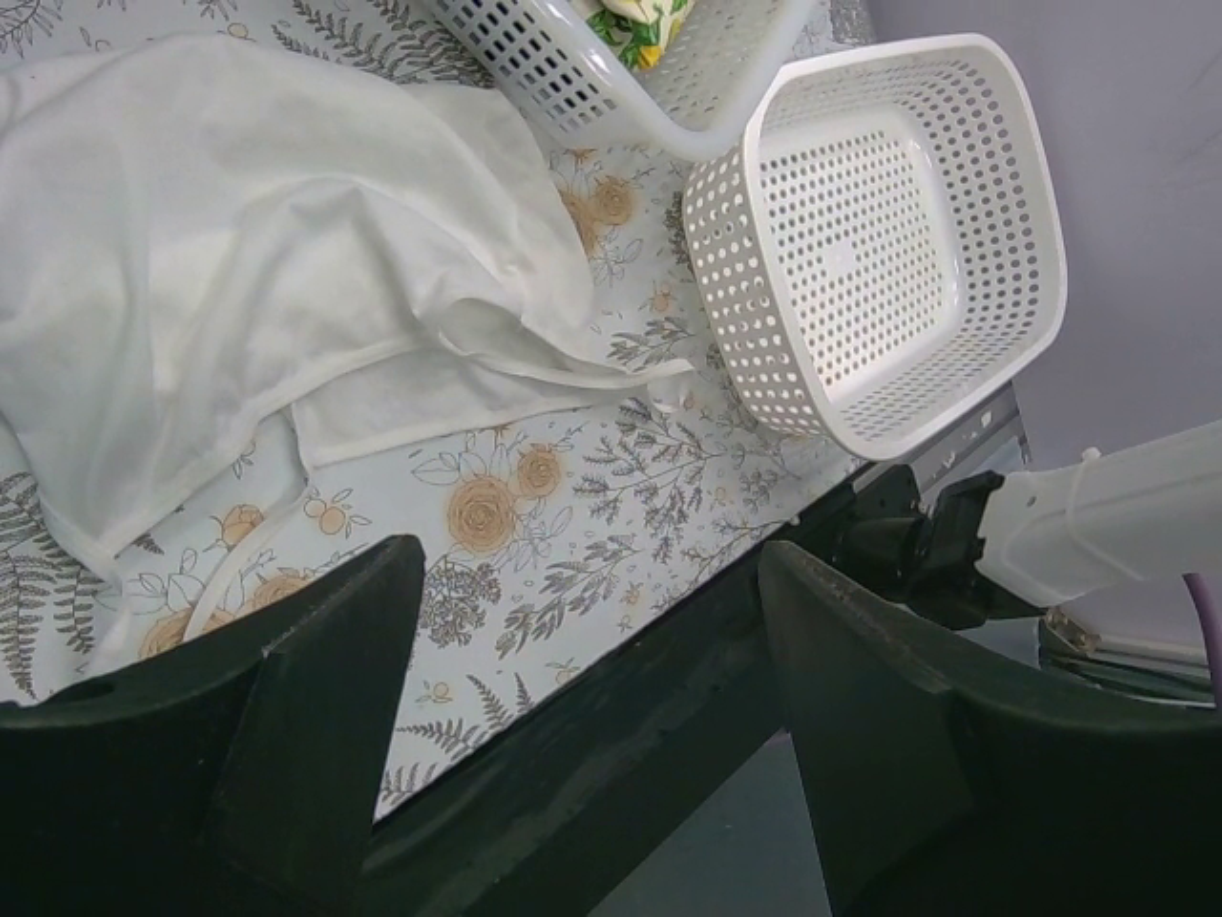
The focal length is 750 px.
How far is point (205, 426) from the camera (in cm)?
29.0
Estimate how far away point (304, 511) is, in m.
0.343
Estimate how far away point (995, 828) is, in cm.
6.1
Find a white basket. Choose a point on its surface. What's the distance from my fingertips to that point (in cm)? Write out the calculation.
Where the fingertips would meet: pixel (589, 556), depth ≈ 14.9 cm
White basket: pixel (875, 230), depth ≈ 59.9 cm
Forward = object depth - fingertip depth = 59.9 - 14.9 = 45.0 cm
Right of the fingertips ≈ 22.6 cm
Down from the fingertips ≈ -20.7 cm
Total distance = √(forward² + right² + down²) = √(45.0² + 22.6² + (-20.7)²) = 54.4 cm
